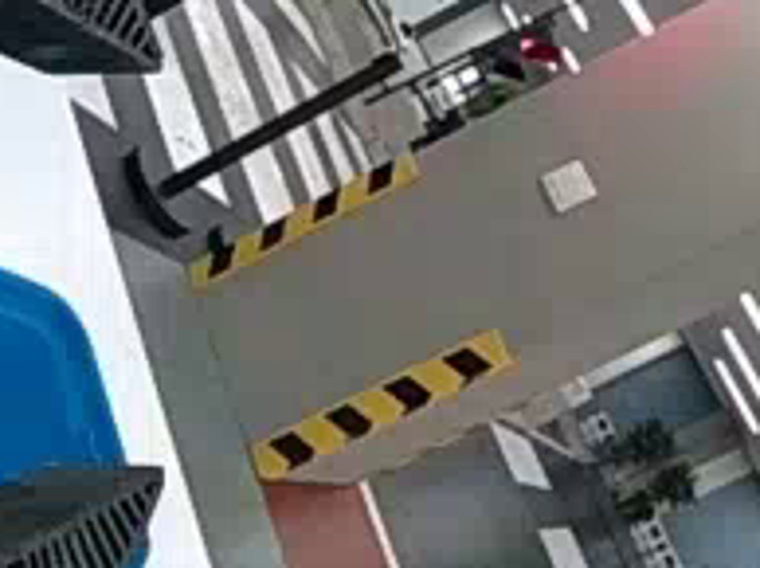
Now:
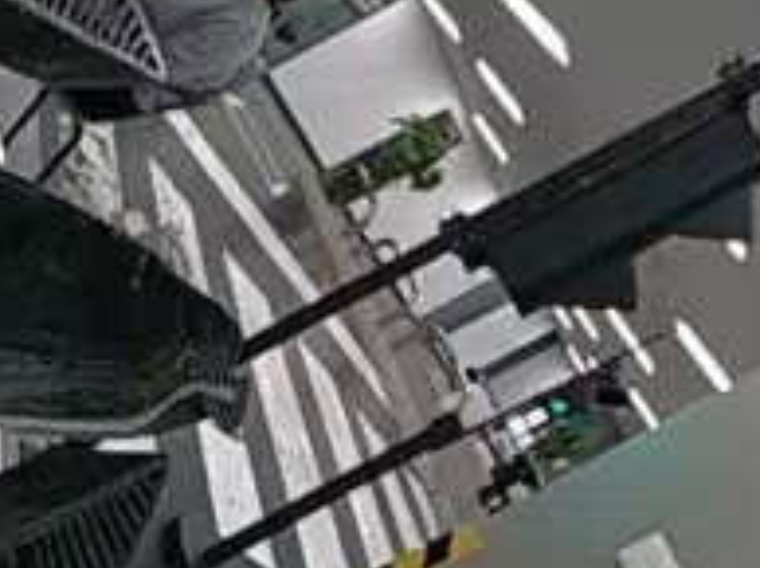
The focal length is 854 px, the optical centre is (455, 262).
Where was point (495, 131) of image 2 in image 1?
out of view
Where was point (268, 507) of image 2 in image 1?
[214, 145]
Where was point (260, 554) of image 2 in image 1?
[212, 186]
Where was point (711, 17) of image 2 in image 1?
out of view
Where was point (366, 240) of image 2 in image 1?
out of view
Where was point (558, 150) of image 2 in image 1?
out of view
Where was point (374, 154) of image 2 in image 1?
out of view
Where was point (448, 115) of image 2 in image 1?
out of view
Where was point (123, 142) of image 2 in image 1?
out of view
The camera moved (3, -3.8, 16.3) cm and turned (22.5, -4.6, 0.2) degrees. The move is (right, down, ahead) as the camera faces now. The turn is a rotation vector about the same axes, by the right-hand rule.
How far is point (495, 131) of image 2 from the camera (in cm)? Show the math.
Same point in image 1: out of view, so can't triangulate
Depth by eye ≈ 748.5 cm
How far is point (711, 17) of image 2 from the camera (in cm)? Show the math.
Same point in image 1: out of view, so can't triangulate
Depth by eye ≈ 408.1 cm
